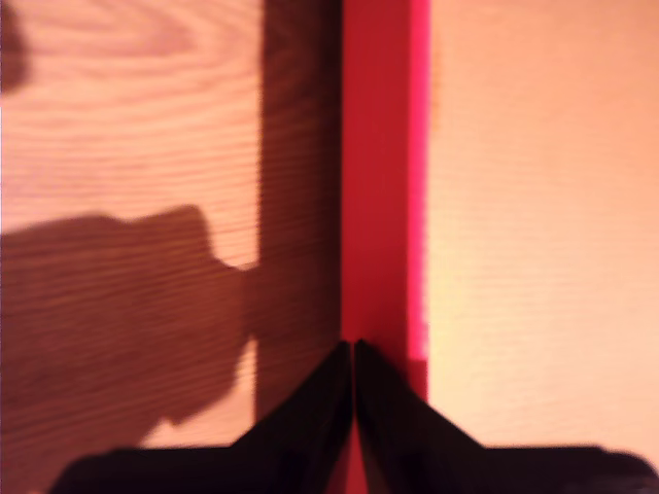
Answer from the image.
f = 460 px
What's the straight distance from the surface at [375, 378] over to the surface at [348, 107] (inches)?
3 inches.
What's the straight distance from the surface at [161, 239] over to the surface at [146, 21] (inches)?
3 inches.
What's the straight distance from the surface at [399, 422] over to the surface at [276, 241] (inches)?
4 inches.
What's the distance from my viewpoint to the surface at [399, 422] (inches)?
3 inches.
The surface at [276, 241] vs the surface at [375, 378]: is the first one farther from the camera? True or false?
True.
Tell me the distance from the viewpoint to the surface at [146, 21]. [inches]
6 inches.
